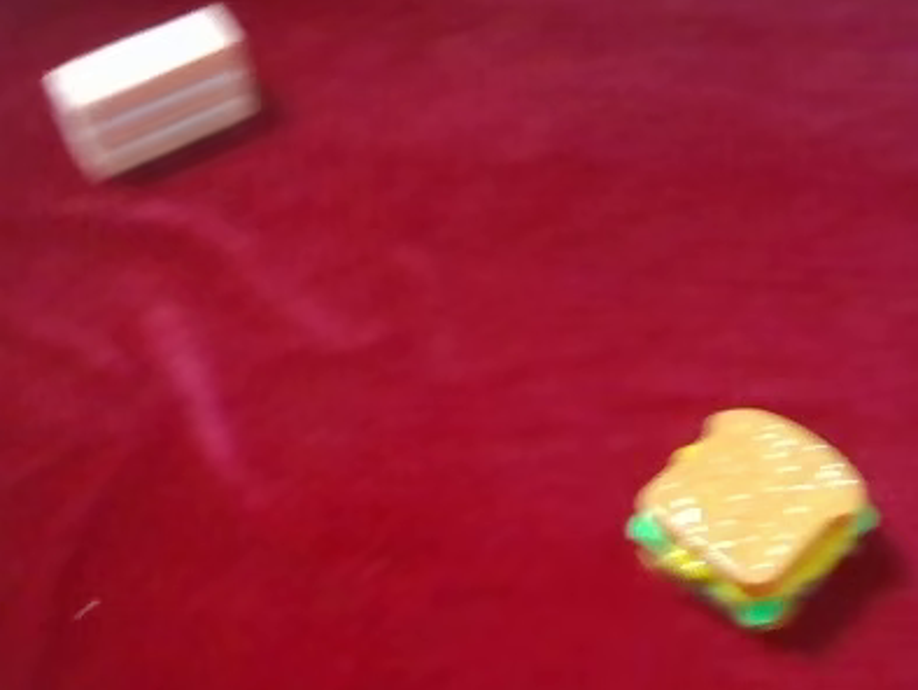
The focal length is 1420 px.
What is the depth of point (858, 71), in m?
0.55
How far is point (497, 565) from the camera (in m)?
0.43
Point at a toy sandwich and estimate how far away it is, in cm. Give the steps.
Position in the image: (753, 511)
Edges: (688, 583), (821, 439)
Apparent span = √((821 − 688)² + (583 − 439)²) = 196 px
Real span ≈ 5.8 cm
Depth = focal length × real span / apparent span = 1420 × 5.8 / 196 = 42.0 cm
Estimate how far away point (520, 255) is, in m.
0.51
